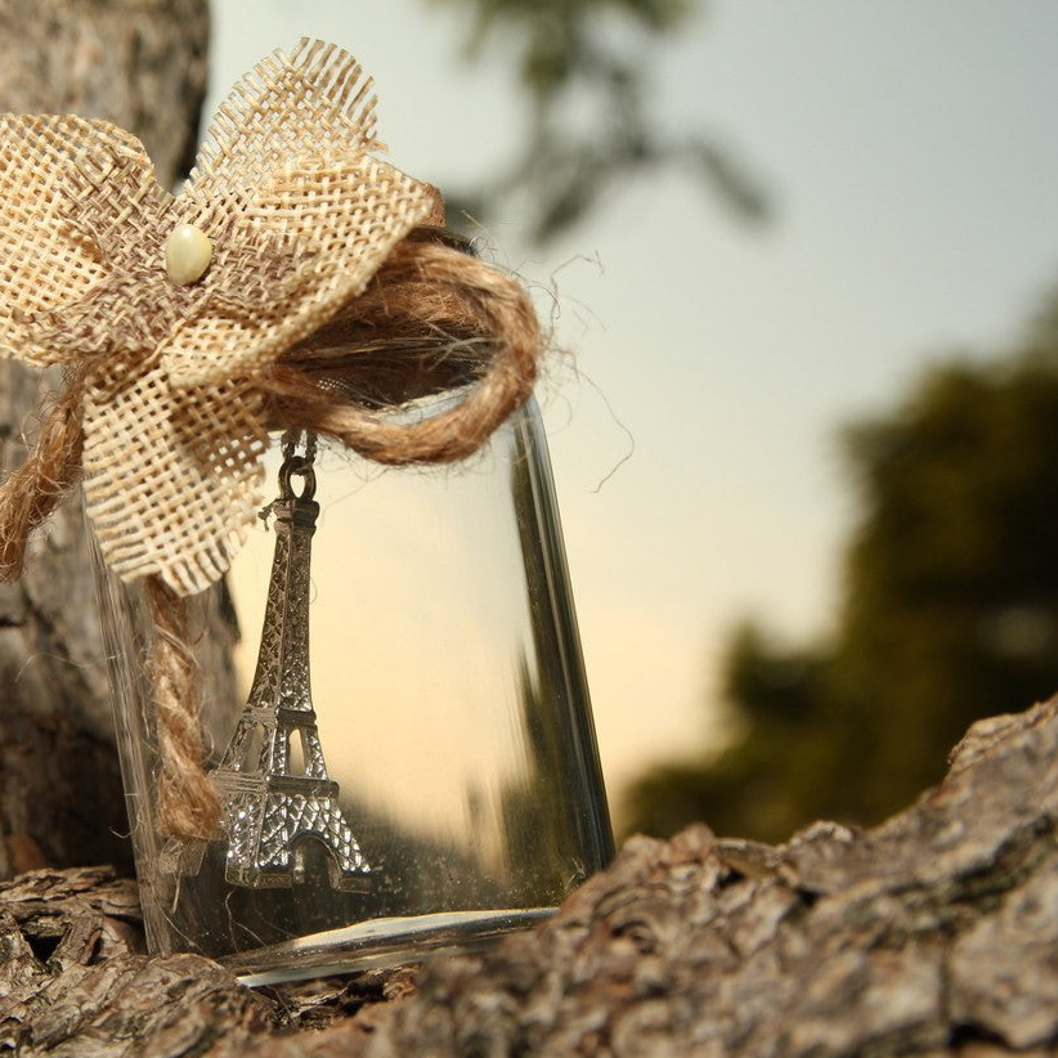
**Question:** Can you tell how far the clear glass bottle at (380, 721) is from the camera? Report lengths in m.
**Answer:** Roughly 0.232 m from the viewpoint.

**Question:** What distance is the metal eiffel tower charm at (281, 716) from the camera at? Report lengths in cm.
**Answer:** The depth is 23.2 cm.

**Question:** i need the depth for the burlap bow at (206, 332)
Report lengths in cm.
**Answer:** Approximately 22.0 cm.

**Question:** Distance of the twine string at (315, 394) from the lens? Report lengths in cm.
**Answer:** Looks like 22.2 cm.

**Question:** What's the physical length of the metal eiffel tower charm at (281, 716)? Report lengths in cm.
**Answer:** Approximately 4.8 cm.

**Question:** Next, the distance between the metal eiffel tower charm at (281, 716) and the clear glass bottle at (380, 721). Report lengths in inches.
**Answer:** It's about 0.4 in.

